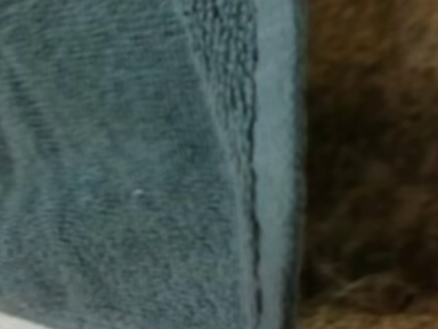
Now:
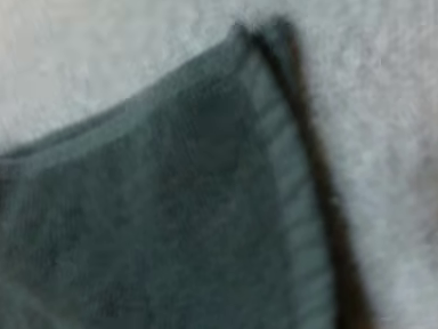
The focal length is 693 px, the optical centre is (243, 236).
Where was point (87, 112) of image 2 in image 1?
out of view
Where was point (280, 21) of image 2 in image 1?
out of view
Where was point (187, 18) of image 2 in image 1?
out of view
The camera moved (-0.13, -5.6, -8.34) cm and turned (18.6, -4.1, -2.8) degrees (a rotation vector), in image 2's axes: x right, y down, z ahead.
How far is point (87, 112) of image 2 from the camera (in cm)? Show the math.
Same point in image 1: out of view, so can't triangulate
Estimated depth ~ 30.1 cm
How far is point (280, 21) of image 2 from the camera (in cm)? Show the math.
Same point in image 1: out of view, so can't triangulate
Estimated depth ~ 23.5 cm
